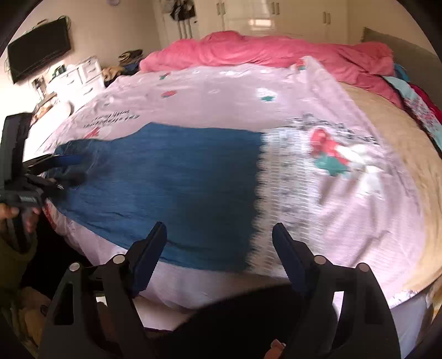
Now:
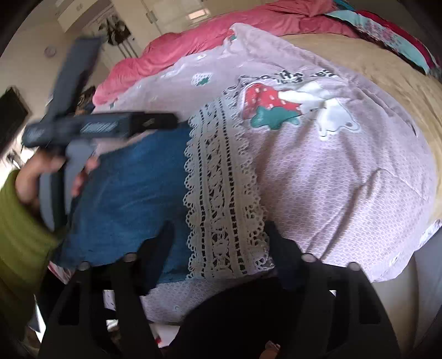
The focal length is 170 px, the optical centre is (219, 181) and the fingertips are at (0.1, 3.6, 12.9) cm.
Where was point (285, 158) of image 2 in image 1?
[335, 201]
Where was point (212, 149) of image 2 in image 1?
[289, 173]
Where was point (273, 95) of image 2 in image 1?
[334, 146]
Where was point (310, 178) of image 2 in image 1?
[346, 221]
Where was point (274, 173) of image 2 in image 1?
[327, 210]
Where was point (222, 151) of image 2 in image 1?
[300, 180]
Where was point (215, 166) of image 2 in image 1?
[294, 189]
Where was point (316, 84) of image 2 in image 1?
[363, 148]
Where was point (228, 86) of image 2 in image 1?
[294, 116]
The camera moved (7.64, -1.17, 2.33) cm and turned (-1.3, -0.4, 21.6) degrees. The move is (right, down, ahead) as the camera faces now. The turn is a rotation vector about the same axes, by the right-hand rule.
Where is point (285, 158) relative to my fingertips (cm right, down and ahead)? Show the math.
Match in image 1: (335, 201)
Lens distortion: too large to triangulate
Estimated depth ≈ 13.2 cm
Right of the camera ≈ 5.5 cm
Down from the camera ≈ -1.9 cm
Offset = (right, down, depth) - fingertips = (5.5, -1.9, 13.2) - (0.1, 3.6, 12.9) = (5.4, -5.5, 0.3) cm
Between the fingers? no
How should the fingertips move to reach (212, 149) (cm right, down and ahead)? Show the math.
Match in image 1: (289, 173)
Lens distortion: small
Without the rotation = (289, 173) rotated by (1.3, 0.4, -21.6) degrees = (282, 144)
Parallax in x = 282 - 212 = 70 px
Pixels from centre = 282 - 219 = 63 px
Depth = (focal length × move right - pixels from centre × move ahead) / parallax = (170 × 7.64 - 63 × 2.33) / 70 = (1298.8 - 146.79) / 70 = 1152.01 / 70 = 16.5 cm
Right of the camera = (x - centre x) × depth / focal length = (212 - 219) × 16.5 / 170 = -0.7 cm
Down from the camera = (y - centre y) × depth / focal length = (149 - 181) × 16.5 / 170 = -3.1 cm
Offset = (right, down, depth) - fingertips = (-0.7, -3.1, 16.5) - (0.1, 3.6, 12.9) = (-0.8, -6.7, 3.6) cm
Between the fingers? no
